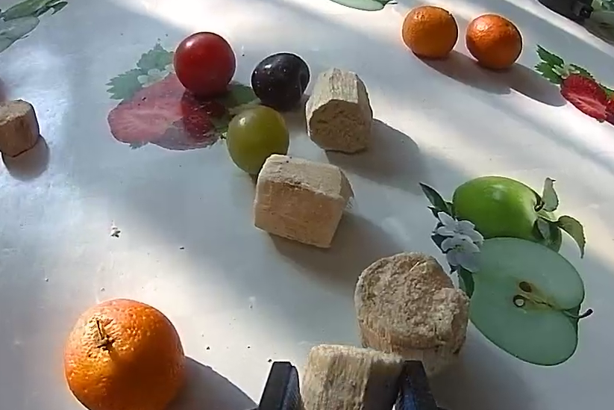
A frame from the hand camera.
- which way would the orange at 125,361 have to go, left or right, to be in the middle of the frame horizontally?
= right
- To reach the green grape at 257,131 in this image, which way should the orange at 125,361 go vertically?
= up
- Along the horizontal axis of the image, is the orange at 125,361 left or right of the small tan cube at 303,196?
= left
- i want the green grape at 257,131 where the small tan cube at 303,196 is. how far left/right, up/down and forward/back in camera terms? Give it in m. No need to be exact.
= right 0.02 / down 0.03 / back 0.02
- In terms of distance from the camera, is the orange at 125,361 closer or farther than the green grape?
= closer
